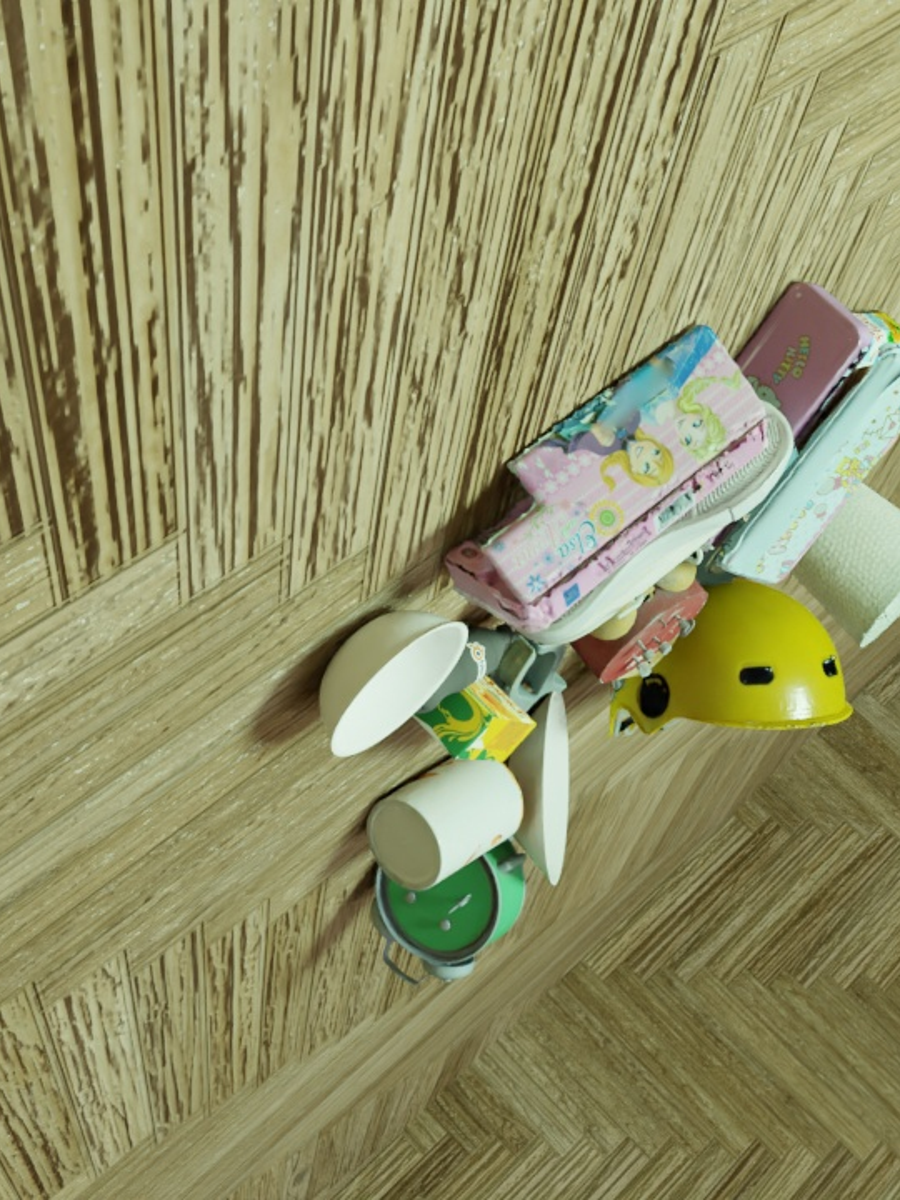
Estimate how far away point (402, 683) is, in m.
0.916
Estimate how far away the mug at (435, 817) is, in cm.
124.9
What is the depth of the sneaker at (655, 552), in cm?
109.1
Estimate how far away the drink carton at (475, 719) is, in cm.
113.2
